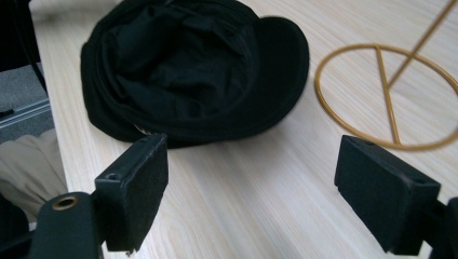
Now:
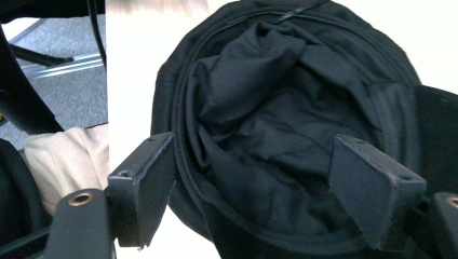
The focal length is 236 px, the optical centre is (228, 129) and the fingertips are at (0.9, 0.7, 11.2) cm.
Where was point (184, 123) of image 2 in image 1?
[104, 72]
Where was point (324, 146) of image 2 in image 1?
[209, 72]
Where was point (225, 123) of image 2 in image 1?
[135, 70]
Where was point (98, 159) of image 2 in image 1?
[49, 150]
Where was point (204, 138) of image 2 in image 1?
[121, 80]
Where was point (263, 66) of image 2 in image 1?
[151, 26]
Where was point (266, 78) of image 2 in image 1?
[156, 33]
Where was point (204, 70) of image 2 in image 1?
[112, 37]
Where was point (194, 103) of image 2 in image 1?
[109, 59]
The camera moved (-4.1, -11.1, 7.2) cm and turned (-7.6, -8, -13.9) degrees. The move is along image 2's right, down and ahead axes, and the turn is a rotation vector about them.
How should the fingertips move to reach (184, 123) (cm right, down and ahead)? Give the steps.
In image 1: (104, 72)
Lens distortion: small
Without the rotation = (104, 72) rotated by (7.6, 8, 13.9) degrees = (159, 18)
Shift in y = 18 − 123 = -105 px
Pixels from centre = 18 − 129 = -111 px
Depth = (focal length × move down − pixels from centre × move ahead) ÷ shift = (236 × (-11.1) − (-111) × 7.2) ÷ (-105) = (-2619.6 − (-799.2)) ÷ (-105) = -1820.4 ÷ (-105) = 17.3 cm
Right of the camera = (x − centre x) × depth ÷ focal length = (184 − 228) × 17.3 ÷ 236 = -3.2 cm
Down from the camera = (y − centre y) × depth ÷ focal length = (123 − 129) × 17.3 ÷ 236 = -0.4 cm
Offset = (right, down, depth) − fingertips = (-3.2, -0.4, 17.3) − (0.9, 0.7, 11.2) = (-4.1, -1.1, 6.1) cm
Between the fingers? no
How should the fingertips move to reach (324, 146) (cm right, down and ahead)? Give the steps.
In image 1: (209, 72)
Lens distortion: small
Without the rotation = (209, 72) rotated by (7.6, 8, 13.9) degrees = (260, 39)
Shift in y = 39 − 146 = -107 px
Pixels from centre = 39 − 129 = -90 px
Depth = (focal length × move down − pixels from centre × move ahead) ÷ shift = (236 × (-11.1) − (-90) × 7.2) ÷ (-107) = (-2619.6 − (-648)) ÷ (-107) = -1971.6 ÷ (-107) = 18.4 cm
Right of the camera = (x − centre x) × depth ÷ focal length = (324 − 228) × 18.4 ÷ 236 = 7.5 cm
Down from the camera = (y − centre y) × depth ÷ focal length = (146 − 129) × 18.4 ÷ 236 = 1.3 cm
Offset = (right, down, depth) − fingertips = (7.5, 1.3, 18.4) − (0.9, 0.7, 11.2) = (6.6, 0.6, 7.2) cm
Between the fingers? no
